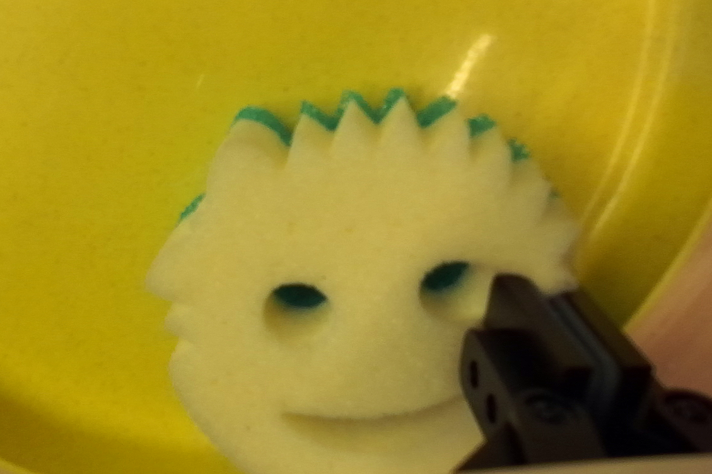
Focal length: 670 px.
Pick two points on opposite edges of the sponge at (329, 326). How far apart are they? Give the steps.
Physical span ~ 10.0 cm
Endpoints: (244, 469), (459, 110)
Span in the image = sqrt((459 - 244)**2 + (469 - 110)**2) = 418 px
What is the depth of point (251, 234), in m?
0.148
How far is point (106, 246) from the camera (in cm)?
18.7
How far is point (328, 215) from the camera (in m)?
0.146
